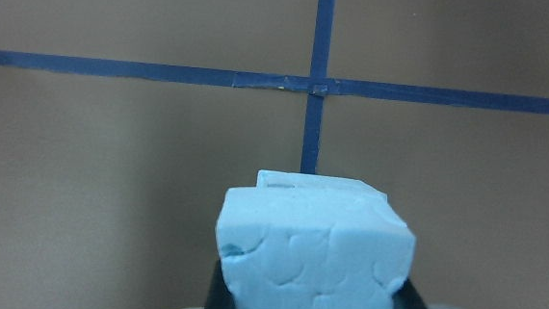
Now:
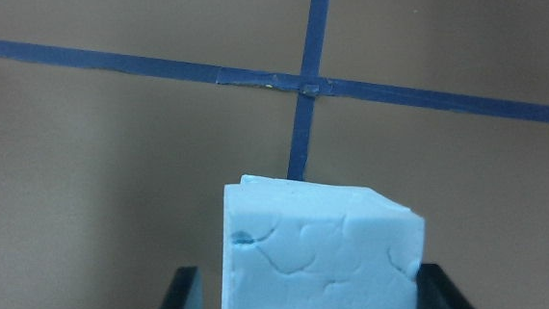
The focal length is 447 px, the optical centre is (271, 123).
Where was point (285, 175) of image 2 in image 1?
[299, 169]
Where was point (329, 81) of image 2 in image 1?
[337, 81]
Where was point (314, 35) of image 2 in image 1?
[321, 39]
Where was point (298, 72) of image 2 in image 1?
[307, 74]
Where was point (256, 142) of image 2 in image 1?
[271, 140]
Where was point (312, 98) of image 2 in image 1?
[321, 98]
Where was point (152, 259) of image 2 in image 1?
[178, 250]
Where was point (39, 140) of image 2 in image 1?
[71, 143]
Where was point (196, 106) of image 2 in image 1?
[215, 108]
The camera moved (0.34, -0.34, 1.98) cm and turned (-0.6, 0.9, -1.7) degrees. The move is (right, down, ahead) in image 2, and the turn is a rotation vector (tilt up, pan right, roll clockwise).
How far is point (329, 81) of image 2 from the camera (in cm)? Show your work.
In image 1: (337, 81)
Lens distortion: small
Corrected for the turn = (337, 81) rotated by (0.6, -0.9, 1.7) degrees = (331, 78)
Disparity in y = 78 - 81 = -3 px, too small to triangulate
Estimated depth: about 24.9 cm
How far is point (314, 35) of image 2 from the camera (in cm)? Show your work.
In image 1: (321, 39)
Lens distortion: small
Corrected for the turn = (321, 39) rotated by (0.6, -0.9, 1.7) degrees = (317, 36)
Disparity in x = 317 - 314 = 3 px, too small to triangulate
Estimated depth: about 24.8 cm
